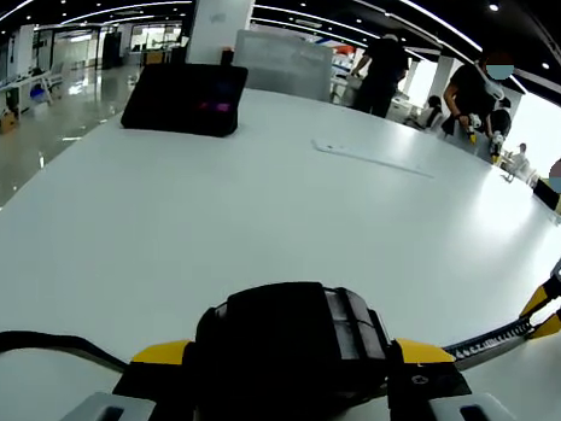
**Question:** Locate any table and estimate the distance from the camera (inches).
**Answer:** (272,198), 12.0 in

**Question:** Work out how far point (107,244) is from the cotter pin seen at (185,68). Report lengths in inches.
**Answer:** no cotter pin visible

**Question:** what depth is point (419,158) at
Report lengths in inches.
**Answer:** 25.0

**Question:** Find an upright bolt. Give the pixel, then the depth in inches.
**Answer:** not in frame

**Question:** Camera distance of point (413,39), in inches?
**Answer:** 186.4

